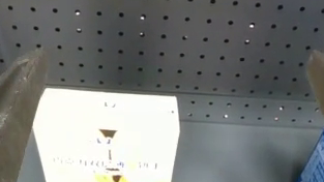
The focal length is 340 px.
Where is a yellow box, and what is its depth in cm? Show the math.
Position in the image: (105, 155)
Edge pixels: (38, 149), (174, 159)
Size in the image = sqrt((174 - 38)^2 + (159 - 149)^2) = 136 px
True size ≈ 11.8 cm
Depth = focal length * true size / size in the image = 340 * 11.8 / 136 = 29.5 cm
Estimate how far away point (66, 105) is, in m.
0.28
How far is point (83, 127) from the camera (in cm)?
27.4
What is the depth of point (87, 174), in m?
0.31
